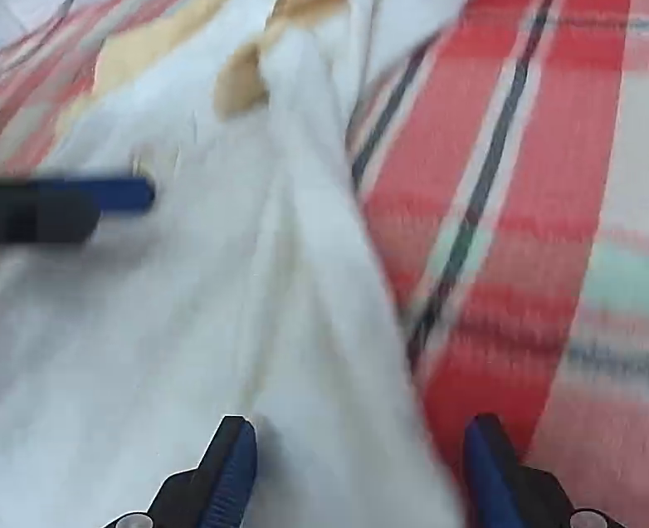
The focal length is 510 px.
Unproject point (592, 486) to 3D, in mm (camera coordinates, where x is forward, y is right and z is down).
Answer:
(99, 62, 51)

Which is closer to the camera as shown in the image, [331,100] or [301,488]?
[301,488]

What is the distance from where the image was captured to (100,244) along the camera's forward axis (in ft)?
0.776

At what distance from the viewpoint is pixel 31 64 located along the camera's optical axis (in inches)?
26.35

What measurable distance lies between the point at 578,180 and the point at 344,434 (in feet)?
0.356

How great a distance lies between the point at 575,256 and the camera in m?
0.137

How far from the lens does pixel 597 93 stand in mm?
168

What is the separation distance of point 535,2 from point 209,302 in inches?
8.25

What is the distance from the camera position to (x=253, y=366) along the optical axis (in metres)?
0.155

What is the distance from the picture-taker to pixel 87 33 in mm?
581

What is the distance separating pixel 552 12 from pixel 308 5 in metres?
0.125

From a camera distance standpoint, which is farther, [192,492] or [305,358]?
[305,358]

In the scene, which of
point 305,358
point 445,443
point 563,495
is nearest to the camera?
point 563,495

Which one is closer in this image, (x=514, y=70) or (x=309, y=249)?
(x=309, y=249)

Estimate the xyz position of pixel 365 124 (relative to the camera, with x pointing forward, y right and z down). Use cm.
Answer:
(21.1, 1.7, -5.9)

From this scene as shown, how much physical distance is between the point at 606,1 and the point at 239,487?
0.252 m

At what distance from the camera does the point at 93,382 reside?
0.187 m

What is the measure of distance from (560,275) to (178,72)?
27.6 cm

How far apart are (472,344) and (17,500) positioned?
0.622ft

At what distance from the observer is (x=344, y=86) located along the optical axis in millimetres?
220

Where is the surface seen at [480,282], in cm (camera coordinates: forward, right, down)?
(14.7, 4.6, 0.5)

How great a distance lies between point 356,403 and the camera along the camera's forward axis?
13.1 centimetres

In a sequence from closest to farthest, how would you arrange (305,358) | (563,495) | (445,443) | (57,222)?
(563,495)
(445,443)
(305,358)
(57,222)
